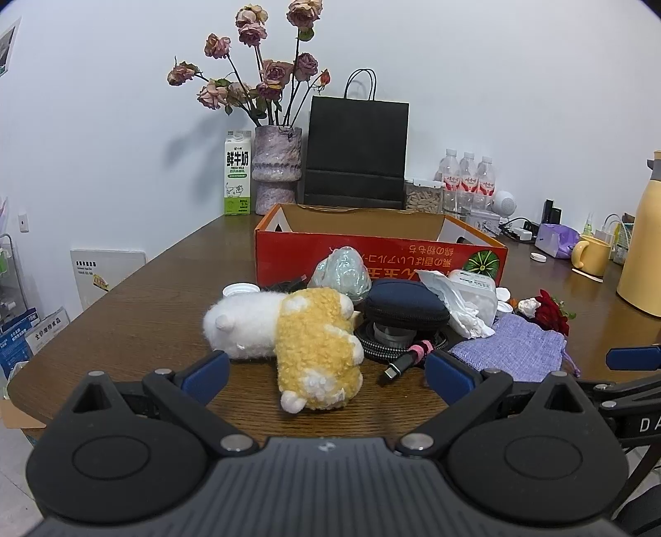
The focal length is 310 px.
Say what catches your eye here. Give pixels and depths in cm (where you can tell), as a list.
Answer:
- dark blue zip case (407, 303): 24.3 cm
- yellow jug (643, 256)
- black paper bag (354, 152): 74.0 cm
- braided cable coil (396, 345)
- white plastic bottle (475, 289): 30.0 cm
- crumpled tissue (458, 302): 25.9 cm

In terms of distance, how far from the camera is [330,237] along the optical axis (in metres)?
0.355

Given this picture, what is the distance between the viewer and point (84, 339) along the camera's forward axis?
9.33 inches

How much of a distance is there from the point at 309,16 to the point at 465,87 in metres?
0.545

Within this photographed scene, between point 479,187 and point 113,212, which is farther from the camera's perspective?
point 113,212

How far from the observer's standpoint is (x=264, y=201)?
0.796 meters

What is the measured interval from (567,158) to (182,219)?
136.6 cm

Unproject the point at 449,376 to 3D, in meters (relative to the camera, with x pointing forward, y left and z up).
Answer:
(0.113, -0.049, -0.040)

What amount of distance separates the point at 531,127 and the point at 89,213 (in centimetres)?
162.3

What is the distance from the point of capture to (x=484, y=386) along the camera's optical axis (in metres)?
0.083

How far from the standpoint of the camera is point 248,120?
2.659ft

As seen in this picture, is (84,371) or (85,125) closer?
(84,371)

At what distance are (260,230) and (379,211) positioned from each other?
286 millimetres

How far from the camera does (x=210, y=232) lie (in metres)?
0.629

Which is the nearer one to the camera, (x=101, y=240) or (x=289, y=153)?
(x=289, y=153)

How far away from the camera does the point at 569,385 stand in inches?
2.84

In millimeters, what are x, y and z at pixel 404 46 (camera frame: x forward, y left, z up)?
(711, -226, 681)

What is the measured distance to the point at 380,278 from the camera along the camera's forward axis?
376 millimetres
